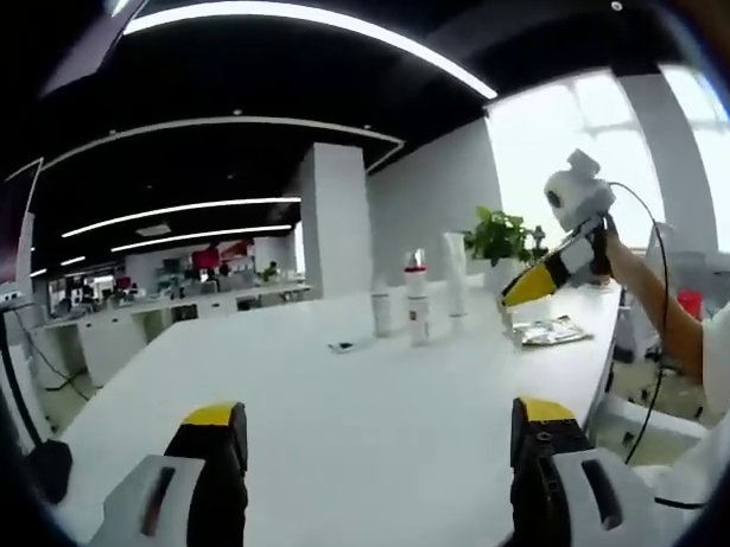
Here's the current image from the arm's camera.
What's the depth of the surface at (433, 210) in this frame?
Options: 0.89 m | 1.66 m | 5.76 m | 3.09 m
Answer: 3.09 m
What's the depth of the surface at (445, 361) in this frame?
Options: 0.33 m | 0.64 m | 0.17 m | 1.25 m
Answer: 0.33 m
What's the depth of the surface at (548, 154) in this frame?
Options: 1.08 m | 2.52 m | 3.85 m | 1.65 m
Answer: 1.65 m
What's the depth of the surface at (442, 150) in this frame?
Options: 1.38 m | 5.70 m | 2.81 m
Answer: 2.81 m
What's the depth of the surface at (316, 156) in this frame?
Options: 1.02 m | 2.88 m | 4.84 m | 1.72 m
Answer: 2.88 m
